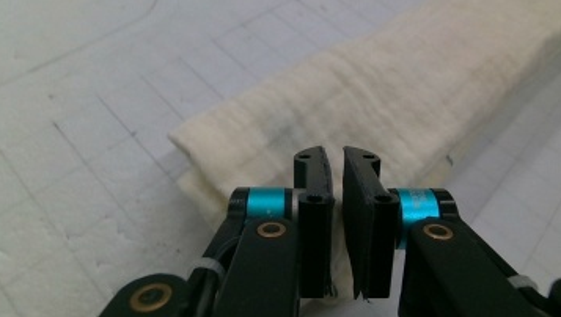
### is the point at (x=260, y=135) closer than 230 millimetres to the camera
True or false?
True.

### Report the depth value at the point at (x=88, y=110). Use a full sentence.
Relative to the camera, the point at (x=88, y=110) sits at a depth of 144 millimetres.

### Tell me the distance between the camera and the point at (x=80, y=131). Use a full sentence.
The point at (x=80, y=131) is at a depth of 139 millimetres.

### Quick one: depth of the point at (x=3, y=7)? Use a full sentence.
Relative to the camera, the point at (x=3, y=7) sits at a depth of 171 millimetres.

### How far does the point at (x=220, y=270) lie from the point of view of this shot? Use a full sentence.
Relative to the camera, the point at (x=220, y=270) sits at a depth of 66 millimetres.

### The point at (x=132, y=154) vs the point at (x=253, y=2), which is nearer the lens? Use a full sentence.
Of the point at (x=253, y=2) and the point at (x=132, y=154), the one nearer the lens is the point at (x=132, y=154).

